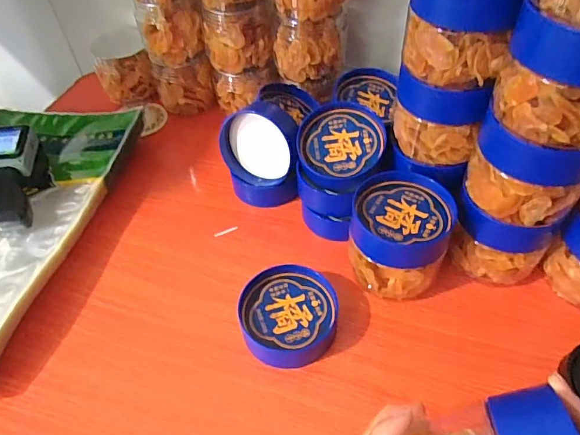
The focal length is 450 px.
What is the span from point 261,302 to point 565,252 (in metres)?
0.295

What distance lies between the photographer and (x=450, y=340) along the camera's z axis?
428 mm

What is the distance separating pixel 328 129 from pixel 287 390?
27.2 cm

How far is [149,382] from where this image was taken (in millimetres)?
412

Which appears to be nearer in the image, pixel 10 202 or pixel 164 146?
pixel 10 202

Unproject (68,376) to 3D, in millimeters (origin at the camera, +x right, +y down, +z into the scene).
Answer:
(-208, 149, 424)

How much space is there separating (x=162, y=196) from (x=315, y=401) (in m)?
0.330

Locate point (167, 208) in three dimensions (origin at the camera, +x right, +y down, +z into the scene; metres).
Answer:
(-0.156, -0.012, 0.570)

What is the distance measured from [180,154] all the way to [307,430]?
0.417 metres

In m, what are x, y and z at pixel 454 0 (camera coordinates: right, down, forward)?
(0.126, -0.167, 0.341)

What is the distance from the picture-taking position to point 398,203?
0.432 meters

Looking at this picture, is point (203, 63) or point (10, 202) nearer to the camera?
point (10, 202)

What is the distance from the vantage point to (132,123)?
0.594 meters

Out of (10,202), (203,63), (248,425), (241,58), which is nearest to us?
(248,425)

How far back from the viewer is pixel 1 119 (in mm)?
668

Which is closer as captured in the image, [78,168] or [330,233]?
[330,233]

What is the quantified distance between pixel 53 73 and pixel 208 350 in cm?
67.7

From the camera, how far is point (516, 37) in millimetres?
310

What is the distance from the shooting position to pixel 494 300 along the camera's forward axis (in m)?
0.466

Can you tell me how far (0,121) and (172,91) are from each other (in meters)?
0.260

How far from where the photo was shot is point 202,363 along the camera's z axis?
420mm

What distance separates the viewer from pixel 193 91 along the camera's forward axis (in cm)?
66.6

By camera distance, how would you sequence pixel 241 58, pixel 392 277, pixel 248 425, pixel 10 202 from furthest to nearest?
pixel 241 58 > pixel 10 202 > pixel 392 277 > pixel 248 425
